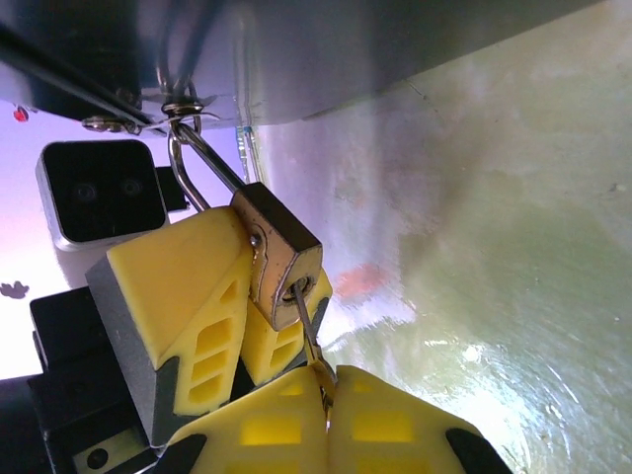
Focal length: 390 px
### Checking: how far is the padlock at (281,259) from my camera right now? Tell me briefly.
Depth: 8.6cm.

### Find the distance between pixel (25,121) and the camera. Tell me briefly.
60.8cm.

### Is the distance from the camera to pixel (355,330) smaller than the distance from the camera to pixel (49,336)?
No.

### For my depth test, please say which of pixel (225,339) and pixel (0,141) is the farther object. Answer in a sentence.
I think pixel (0,141).

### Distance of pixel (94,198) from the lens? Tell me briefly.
15.4cm from the camera.

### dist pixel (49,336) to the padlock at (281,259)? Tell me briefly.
Straight line: 9.6cm.

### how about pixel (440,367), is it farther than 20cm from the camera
No.

